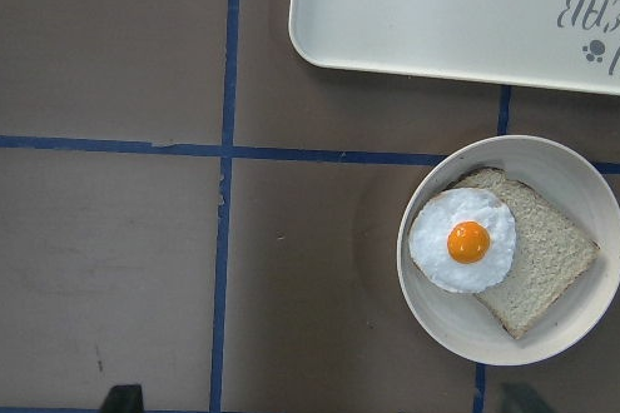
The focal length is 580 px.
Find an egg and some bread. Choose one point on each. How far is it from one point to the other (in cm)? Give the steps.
Egg: at (462, 238), depth ≈ 48.4 cm
Bread: at (555, 252), depth ≈ 50.3 cm
Difference across the image ≈ 8.8 cm
Depth difference = 50.3 - 48.4 = 1.9 cm
Distance = √(difference across the image² + depth difference²) = √(8.8² + 1.9²) = 9.0 cm
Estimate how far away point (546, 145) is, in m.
0.486
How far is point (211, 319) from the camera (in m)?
0.515
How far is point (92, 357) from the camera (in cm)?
51.4
